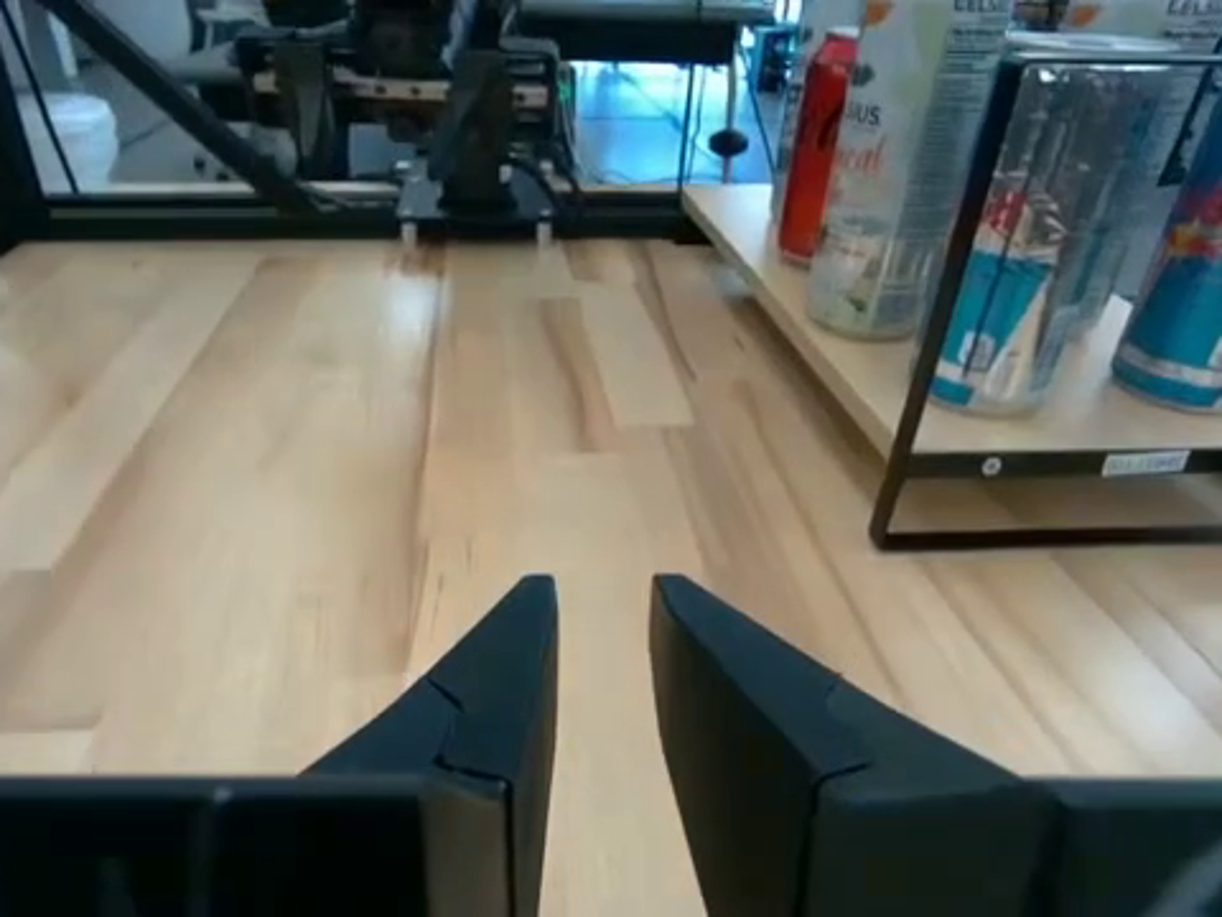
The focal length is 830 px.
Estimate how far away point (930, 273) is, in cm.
38.6
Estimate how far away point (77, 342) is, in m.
0.492
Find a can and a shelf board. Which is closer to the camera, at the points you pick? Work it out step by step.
Can: at (1085, 103), depth: about 26.7 cm
Shelf board: at (1090, 419), depth: about 33.9 cm
Comparison: 26.7 < 33.9
Answer: can
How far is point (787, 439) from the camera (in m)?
0.411
